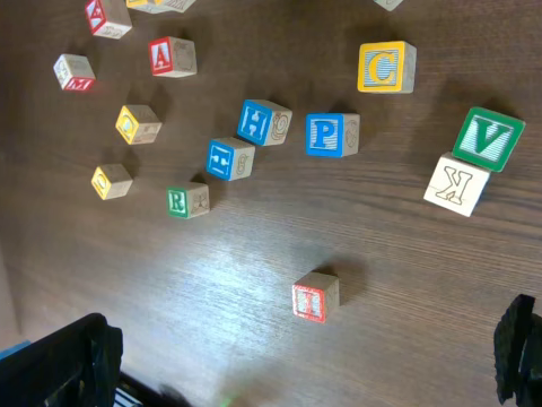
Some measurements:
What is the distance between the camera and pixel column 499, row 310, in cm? 24.8 cm
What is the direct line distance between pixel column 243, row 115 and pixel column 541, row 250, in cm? 23.6 cm
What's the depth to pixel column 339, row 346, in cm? 33.5 cm
